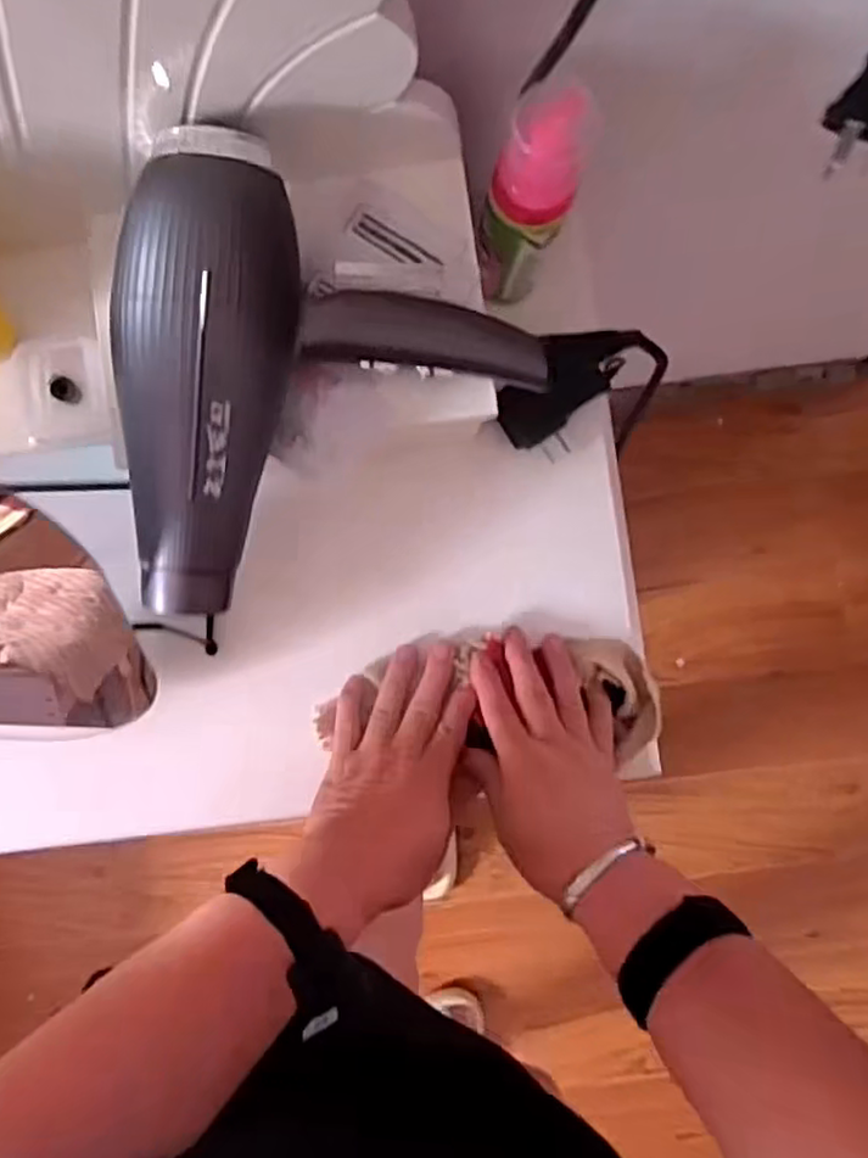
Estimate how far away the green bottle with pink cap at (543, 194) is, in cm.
41.9
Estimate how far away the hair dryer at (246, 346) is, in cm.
37.8
